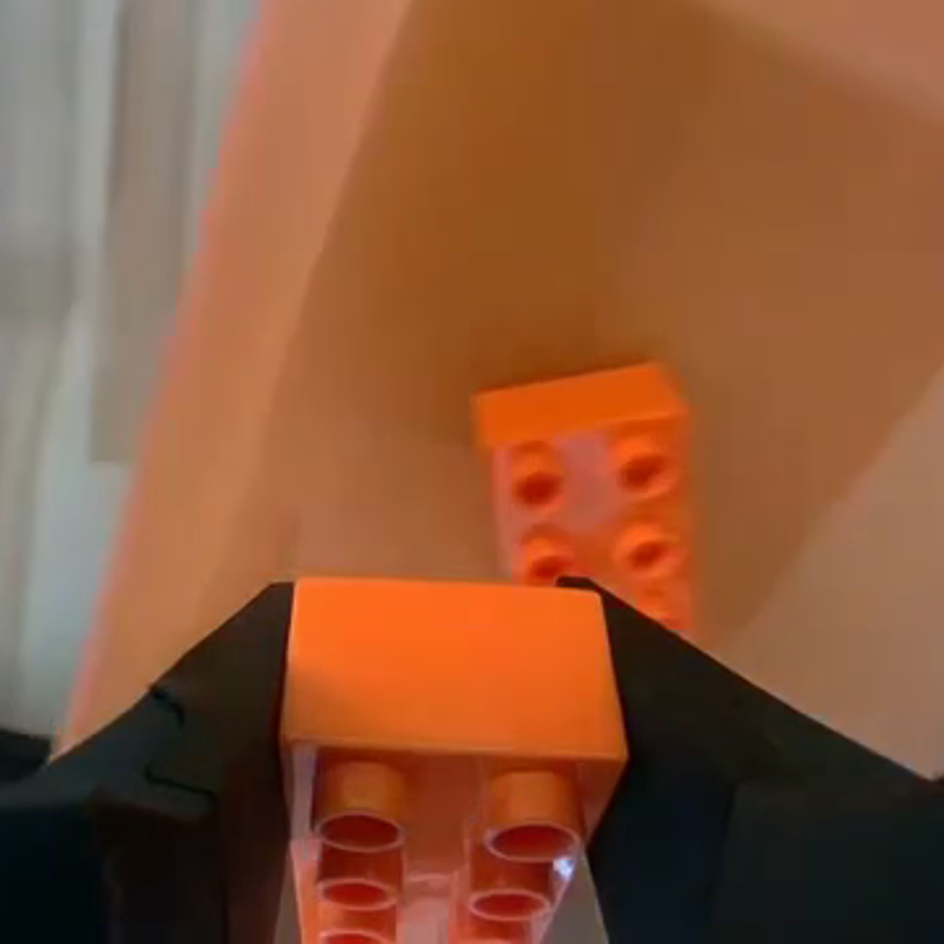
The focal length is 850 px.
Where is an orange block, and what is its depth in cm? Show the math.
Position in the image: (452, 725)
Endpoints: (287, 761), (622, 761)
Apparent size = 622 - 287 = 335 px
True size ≈ 3.0 cm
Depth = focal length * true size / apparent size = 850 * 3.0 / 335 = 7.6 cm
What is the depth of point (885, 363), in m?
0.151
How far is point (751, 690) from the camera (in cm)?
7.5
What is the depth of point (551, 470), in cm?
13.6
